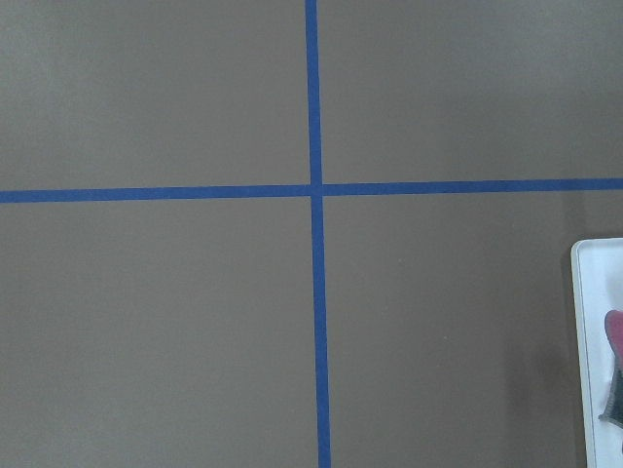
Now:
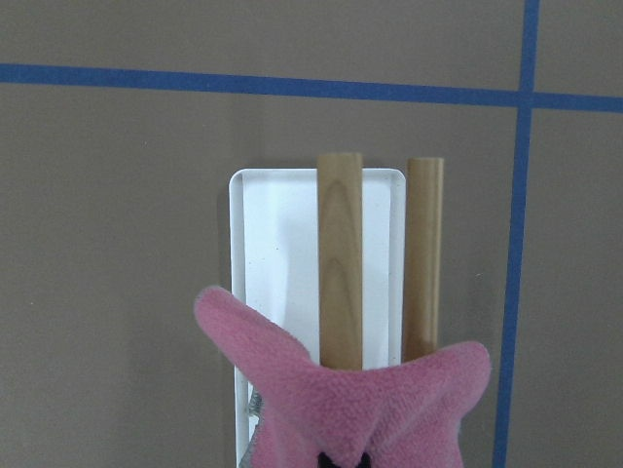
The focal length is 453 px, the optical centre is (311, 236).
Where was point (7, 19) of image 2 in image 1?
[426, 157]
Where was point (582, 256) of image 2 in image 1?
out of view
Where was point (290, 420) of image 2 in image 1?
out of view
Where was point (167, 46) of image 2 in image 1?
[522, 165]
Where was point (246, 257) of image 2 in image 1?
[583, 302]
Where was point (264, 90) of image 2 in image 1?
[584, 187]
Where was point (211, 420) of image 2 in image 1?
[565, 427]
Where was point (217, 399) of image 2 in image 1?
[569, 410]
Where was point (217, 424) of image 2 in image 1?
[570, 430]
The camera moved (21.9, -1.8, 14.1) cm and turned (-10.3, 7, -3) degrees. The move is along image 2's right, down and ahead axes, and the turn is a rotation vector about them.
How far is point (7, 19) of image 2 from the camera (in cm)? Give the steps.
Match in image 1: (426, 157)
Lens distortion: small
With the camera's turn undone = (426, 157) rotated by (10.3, -7, 3) degrees = (379, 77)
Shift in x = 379 - 7 = 372 px
Pixels from centre = 379 - 311 = 68 px
Depth = (focal length * move right - pixels from centre * move ahead) / shift = (453 * 21.9 - 68 * 14.1) / 372 = (9920.7 - 958.8) / 372 = 8961.9 / 372 = 24.1 cm
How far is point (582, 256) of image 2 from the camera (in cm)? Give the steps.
Match in image 1: out of view, so can't triangulate
Depth ~ 31.0 cm
